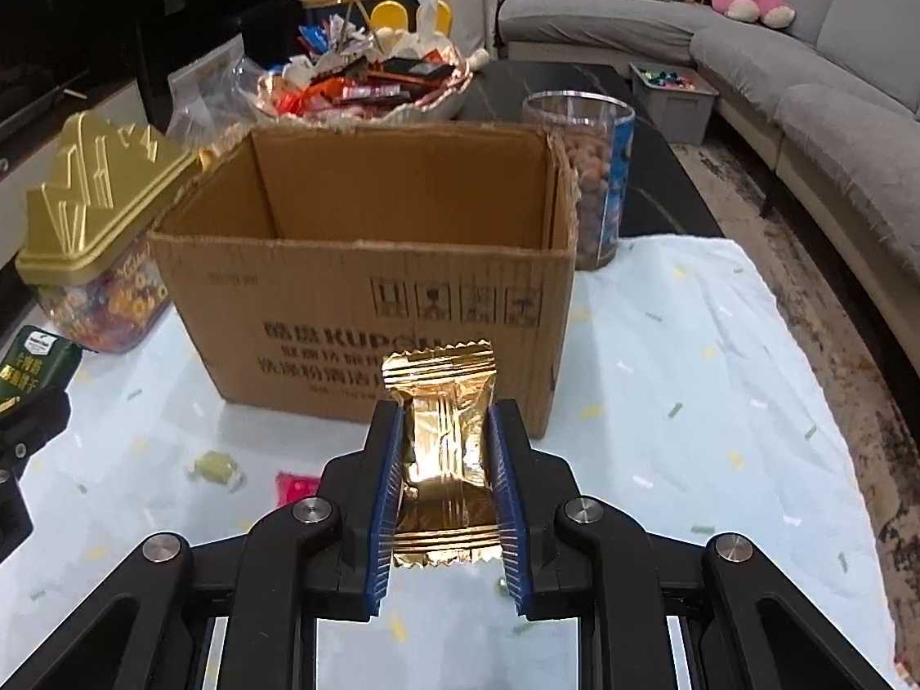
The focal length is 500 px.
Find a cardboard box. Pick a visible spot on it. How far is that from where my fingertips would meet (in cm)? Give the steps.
Where the fingertips would meet: at (450, 417), depth ≈ 12.9 cm
Cardboard box: at (322, 252), depth ≈ 23.3 cm
Forward = object depth − fingertip depth = 23.3 − 12.9 = 10.4 cm
Right of the fingertips ≈ -5.9 cm
Down from the fingertips ≈ -4.9 cm
Straight-line distance = √(forward² + right² + down²) = √(10.4² + (-5.9)² + (-4.9)²) = 12.9 cm
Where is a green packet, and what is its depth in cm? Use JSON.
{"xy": [40, 359], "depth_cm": 15.2}
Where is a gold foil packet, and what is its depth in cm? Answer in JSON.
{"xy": [444, 389], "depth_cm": 12.4}
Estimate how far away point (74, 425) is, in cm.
31.9
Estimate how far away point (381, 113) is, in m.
0.545
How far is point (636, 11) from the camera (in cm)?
164.0
